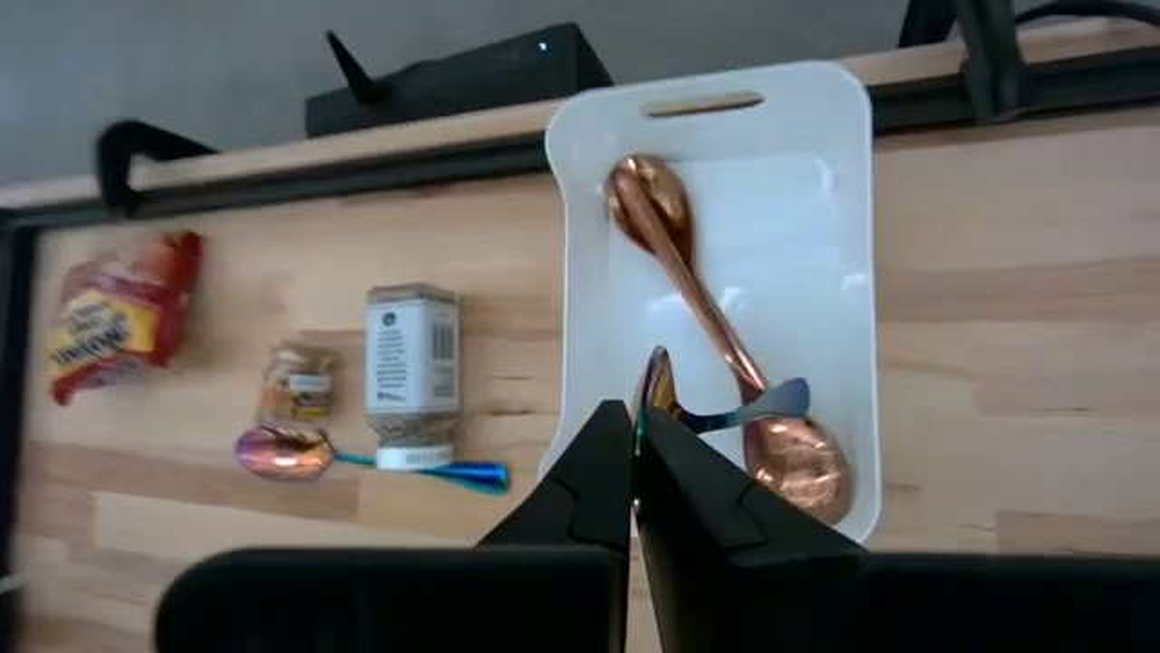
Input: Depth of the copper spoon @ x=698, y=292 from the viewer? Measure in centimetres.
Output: 30
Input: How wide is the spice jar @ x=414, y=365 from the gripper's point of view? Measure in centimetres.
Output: 6
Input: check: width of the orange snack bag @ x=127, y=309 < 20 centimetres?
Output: yep
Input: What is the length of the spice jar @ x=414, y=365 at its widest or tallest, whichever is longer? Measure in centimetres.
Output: 11
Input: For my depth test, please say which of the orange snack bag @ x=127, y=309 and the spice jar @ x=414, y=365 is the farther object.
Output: orange snack bag
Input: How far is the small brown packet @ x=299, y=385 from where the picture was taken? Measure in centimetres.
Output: 38
